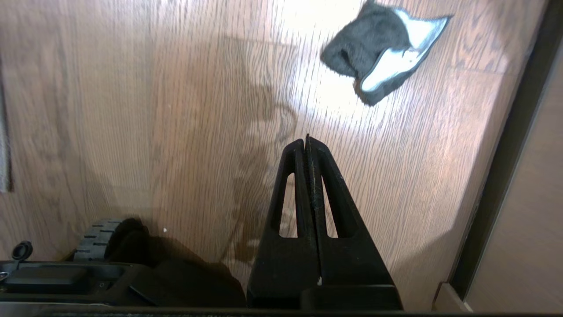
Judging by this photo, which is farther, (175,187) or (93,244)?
(175,187)

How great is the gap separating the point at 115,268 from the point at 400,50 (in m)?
0.53

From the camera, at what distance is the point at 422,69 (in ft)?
1.56

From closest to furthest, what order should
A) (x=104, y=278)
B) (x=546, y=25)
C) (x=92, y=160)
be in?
(x=104, y=278) < (x=546, y=25) < (x=92, y=160)

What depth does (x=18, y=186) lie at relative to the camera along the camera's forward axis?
55.0 centimetres

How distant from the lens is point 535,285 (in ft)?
1.26

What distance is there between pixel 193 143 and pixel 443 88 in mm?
449

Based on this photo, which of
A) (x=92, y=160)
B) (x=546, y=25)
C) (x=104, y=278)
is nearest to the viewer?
(x=104, y=278)

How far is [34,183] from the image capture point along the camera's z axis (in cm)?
54.8

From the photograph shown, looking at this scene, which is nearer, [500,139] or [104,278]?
[104,278]

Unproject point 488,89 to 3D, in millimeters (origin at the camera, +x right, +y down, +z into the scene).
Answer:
(354, -112, 475)

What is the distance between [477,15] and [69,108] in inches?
28.32

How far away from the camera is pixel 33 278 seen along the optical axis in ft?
1.15

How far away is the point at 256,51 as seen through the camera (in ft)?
1.56

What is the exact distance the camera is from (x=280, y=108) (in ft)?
1.63

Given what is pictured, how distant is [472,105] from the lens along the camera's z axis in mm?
482

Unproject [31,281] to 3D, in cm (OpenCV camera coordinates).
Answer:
(-30.7, 15.6, 34.5)

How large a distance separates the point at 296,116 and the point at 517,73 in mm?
378

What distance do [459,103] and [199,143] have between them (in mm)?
464

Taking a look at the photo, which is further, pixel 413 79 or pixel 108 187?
pixel 108 187

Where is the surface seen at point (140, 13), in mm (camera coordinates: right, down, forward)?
(-230, -234, 464)

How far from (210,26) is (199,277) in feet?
1.44

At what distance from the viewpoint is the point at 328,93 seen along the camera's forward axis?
48.8 centimetres
